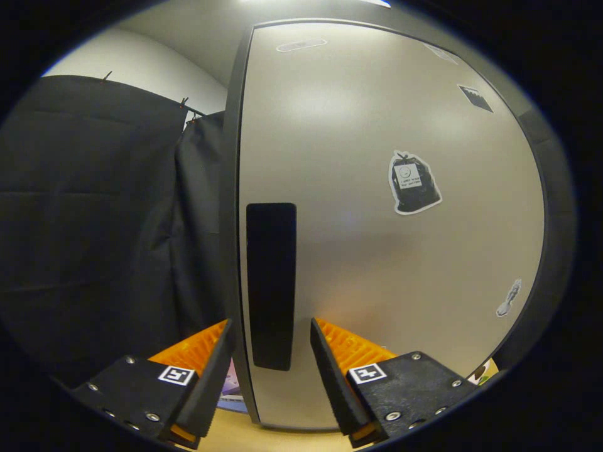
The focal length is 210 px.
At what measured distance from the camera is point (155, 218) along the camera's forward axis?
2.423 feet

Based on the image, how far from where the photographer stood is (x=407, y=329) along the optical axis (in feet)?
0.445

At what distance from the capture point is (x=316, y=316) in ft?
0.465

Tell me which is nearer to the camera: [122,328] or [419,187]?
[419,187]

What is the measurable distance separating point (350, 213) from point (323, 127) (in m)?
0.078

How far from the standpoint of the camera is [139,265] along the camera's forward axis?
2.002 ft

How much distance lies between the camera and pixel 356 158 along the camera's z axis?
0.140 m

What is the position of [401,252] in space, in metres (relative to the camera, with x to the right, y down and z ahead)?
(0.075, 0.021, 0.137)

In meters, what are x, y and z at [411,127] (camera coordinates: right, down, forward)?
(0.096, -0.093, 0.134)

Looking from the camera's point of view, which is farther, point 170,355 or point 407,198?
point 407,198

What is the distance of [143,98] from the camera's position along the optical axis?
62.3cm

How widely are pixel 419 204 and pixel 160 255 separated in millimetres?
930

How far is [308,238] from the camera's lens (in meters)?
0.144

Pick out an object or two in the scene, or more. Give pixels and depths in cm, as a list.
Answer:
- door [390,238]: 13.8 cm

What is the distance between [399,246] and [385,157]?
7.5cm

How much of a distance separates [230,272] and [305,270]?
6.0 cm

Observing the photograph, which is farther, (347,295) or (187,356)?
(347,295)

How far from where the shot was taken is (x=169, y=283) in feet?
2.387
